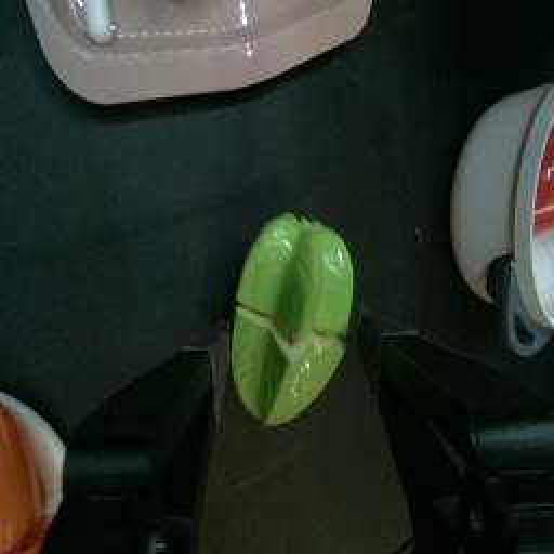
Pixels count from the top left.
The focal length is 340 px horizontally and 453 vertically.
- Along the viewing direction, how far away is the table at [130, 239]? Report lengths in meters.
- 0.143 m.
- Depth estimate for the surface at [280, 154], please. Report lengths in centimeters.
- 16.7 cm.
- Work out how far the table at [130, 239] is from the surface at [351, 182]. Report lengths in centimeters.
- 11.5 cm.
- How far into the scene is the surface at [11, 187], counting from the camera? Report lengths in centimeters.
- 12.4 cm.
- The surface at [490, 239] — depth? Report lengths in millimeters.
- 191 mm.
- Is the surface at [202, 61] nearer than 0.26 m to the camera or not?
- Yes.
